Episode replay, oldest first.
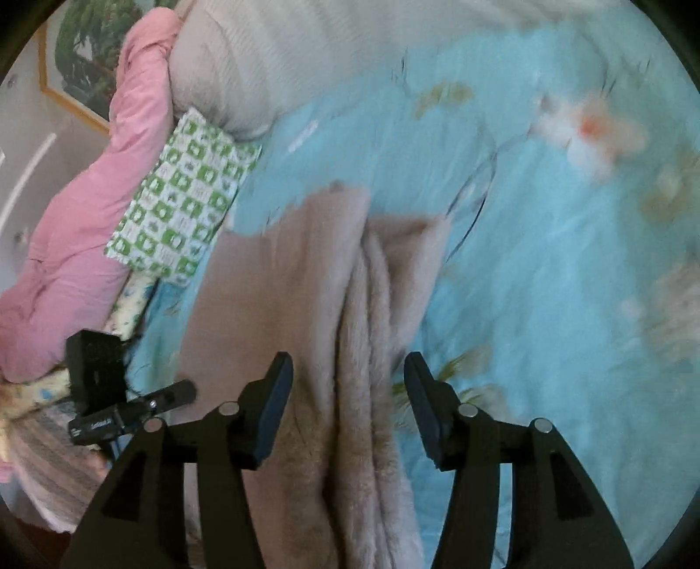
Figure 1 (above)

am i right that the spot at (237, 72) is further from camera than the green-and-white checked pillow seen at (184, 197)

no

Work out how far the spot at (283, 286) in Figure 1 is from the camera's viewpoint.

7.4 inches

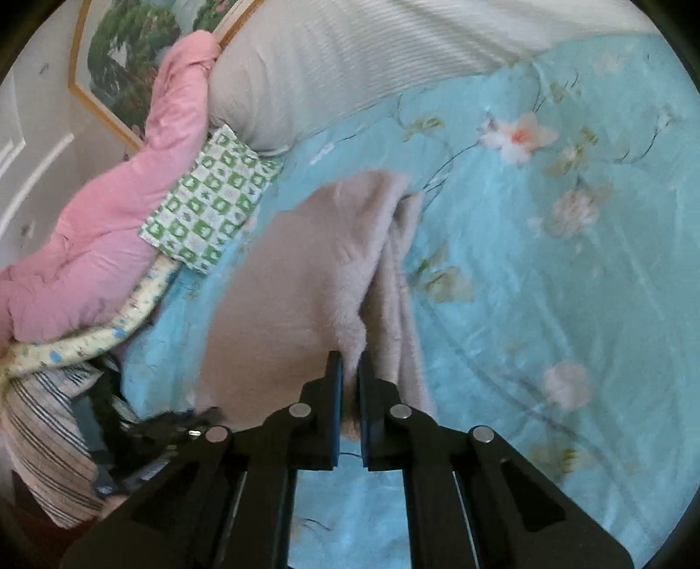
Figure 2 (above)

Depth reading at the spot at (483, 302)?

7.4 inches

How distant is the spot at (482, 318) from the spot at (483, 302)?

0.5 inches

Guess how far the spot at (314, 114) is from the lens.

21.8 inches

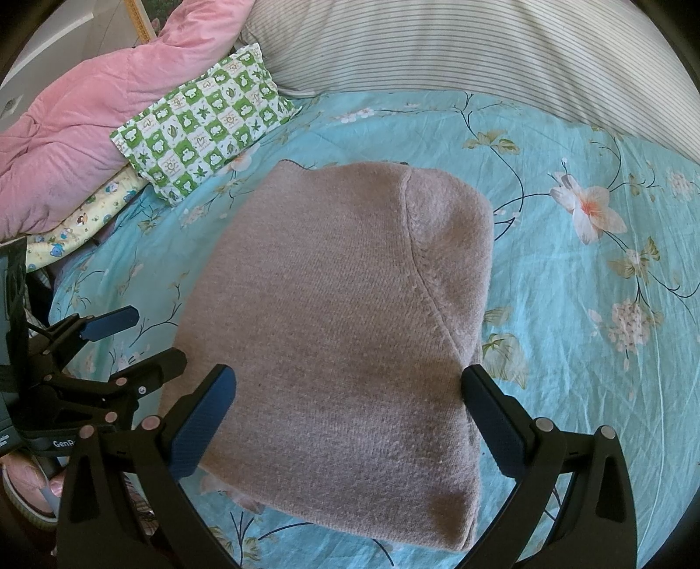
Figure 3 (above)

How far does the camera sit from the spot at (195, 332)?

6.9 inches

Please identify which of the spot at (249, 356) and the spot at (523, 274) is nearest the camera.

the spot at (249, 356)

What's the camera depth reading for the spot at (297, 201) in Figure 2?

19.7 inches

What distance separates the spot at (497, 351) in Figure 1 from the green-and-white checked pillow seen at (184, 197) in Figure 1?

22.9 inches

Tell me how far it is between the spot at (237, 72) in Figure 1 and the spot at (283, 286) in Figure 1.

19.2 inches

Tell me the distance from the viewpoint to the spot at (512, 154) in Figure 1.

6.5 inches

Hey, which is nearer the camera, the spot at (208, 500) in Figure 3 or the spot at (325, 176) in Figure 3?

the spot at (208, 500) in Figure 3

